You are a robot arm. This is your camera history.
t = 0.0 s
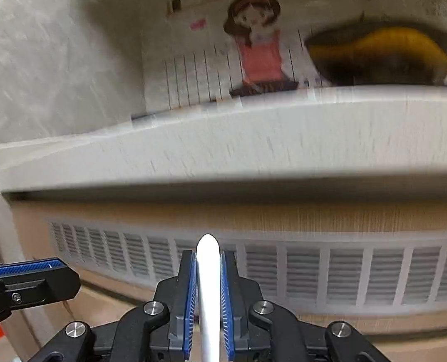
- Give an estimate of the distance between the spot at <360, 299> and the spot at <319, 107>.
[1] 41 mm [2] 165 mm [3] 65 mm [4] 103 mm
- [2]
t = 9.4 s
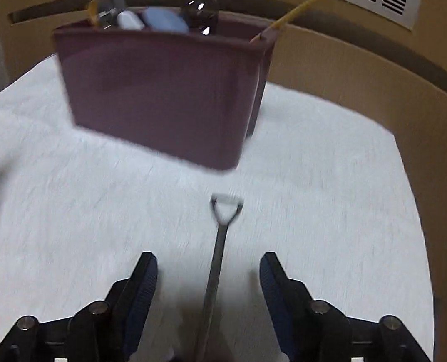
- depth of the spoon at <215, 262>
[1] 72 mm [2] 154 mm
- [2]
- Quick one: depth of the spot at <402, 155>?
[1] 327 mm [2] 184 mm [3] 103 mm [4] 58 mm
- [1]
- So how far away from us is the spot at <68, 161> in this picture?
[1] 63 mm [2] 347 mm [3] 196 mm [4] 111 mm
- [3]
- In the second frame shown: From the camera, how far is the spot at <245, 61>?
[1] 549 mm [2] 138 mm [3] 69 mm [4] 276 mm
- [2]
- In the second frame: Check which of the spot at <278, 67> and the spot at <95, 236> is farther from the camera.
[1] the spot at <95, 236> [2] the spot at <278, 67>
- [2]
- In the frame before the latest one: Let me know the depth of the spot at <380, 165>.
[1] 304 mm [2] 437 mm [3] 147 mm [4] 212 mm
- [3]
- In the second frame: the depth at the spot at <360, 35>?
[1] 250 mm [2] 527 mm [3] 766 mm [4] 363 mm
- [1]
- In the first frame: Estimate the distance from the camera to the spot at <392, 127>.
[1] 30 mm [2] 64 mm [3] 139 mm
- [3]
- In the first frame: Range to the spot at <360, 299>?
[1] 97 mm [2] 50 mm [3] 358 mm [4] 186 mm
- [4]
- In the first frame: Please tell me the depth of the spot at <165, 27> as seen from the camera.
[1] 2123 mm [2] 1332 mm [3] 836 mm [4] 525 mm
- [3]
